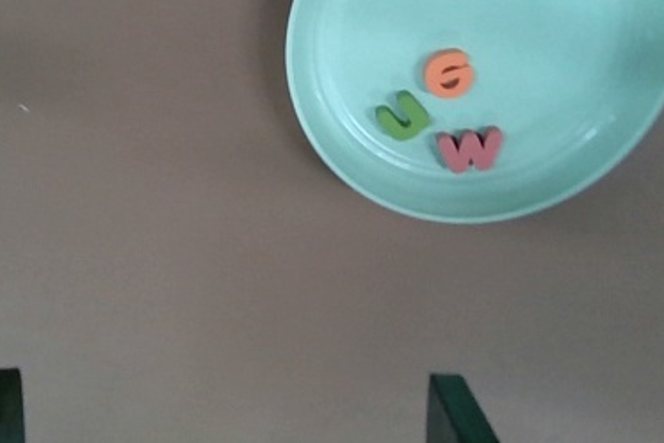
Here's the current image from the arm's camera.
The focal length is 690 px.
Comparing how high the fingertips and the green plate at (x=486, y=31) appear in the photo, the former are lower.
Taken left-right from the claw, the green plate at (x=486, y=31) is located 12.3 centimeters right.
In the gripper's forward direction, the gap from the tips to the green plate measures 20.8 centimeters.
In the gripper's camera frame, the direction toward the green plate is up.
